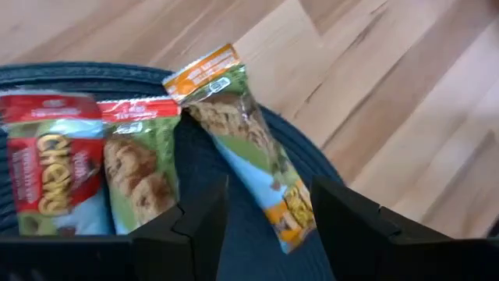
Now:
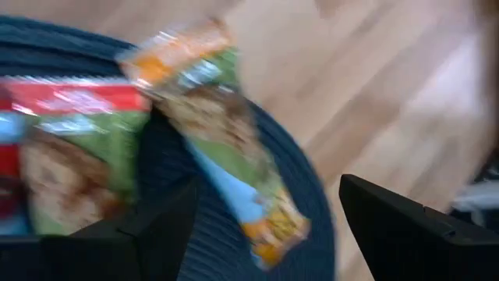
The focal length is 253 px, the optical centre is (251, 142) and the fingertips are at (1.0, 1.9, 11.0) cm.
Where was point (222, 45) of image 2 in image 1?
[234, 64]
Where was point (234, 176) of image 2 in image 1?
[253, 166]
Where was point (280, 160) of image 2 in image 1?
[296, 155]
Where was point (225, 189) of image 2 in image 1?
[246, 176]
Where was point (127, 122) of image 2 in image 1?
[169, 125]
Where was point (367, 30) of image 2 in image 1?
[363, 39]
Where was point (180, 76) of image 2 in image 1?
[205, 89]
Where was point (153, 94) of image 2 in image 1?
[186, 104]
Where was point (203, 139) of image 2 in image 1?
[226, 135]
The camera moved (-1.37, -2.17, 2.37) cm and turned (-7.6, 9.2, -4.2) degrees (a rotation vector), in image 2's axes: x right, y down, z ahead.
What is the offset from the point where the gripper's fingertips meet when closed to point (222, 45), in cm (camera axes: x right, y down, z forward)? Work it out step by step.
Same point in image 1: (234, 64)
Lens distortion: small
With the camera's turn undone = (234, 64) rotated by (7.6, -9.2, 4.2) degrees = (198, 20)
Parallax in y = 20 - 45 = -25 px
Pixels from centre = 20 - 142 = -122 px
Depth = (focal length × move down - pixels from centre × move ahead) / parallax = (253 × (-2.17) - (-122) × 2.37) / (-25) = (-549.01 - (-289.14)) / (-25) = -259.87 / (-25) = 10.4 cm
Right of the camera = (x - centre x) × depth / focal length = (222 - 251) × 10.4 / 253 = -1.2 cm
Down from the camera = (y - centre y) × depth / focal length = (45 - 142) × 10.4 / 253 = -4.0 cm
Offset = (right, down, depth) - fingertips = (-1.2, -4.0, 10.4) - (1.0, 1.9, 11.0) = (-2.2, -5.9, -0.6) cm
Would closing now pinch that exact spot? no
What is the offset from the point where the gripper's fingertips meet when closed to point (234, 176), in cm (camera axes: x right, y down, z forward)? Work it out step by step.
Same point in image 1: (253, 166)
Lens distortion: small
With the camera's turn undone = (253, 166) rotated by (7.6, -9.2, 4.2) degrees = (212, 131)
Parallax in y = 131 - 176 = -45 px
Pixels from centre = 131 - 142 = -11 px
Depth = (focal length × move down - pixels from centre × move ahead) / parallax = (253 × (-2.17) - (-11) × 2.37) / (-45) = (-549.01 - (-26.07)) / (-45) = -522.94 / (-45) = 11.6 cm
Right of the camera = (x - centre x) × depth / focal length = (234 - 251) × 11.6 / 253 = -0.8 cm
Down from the camera = (y - centre y) × depth / focal length = (176 - 142) × 11.6 / 253 = 1.6 cm
Offset = (right, down, depth) - fingertips = (-0.8, 1.6, 11.6) - (1.0, 1.9, 11.0) = (-1.8, -0.3, 0.6) cm
Would closing now pinch that exact spot? maybe
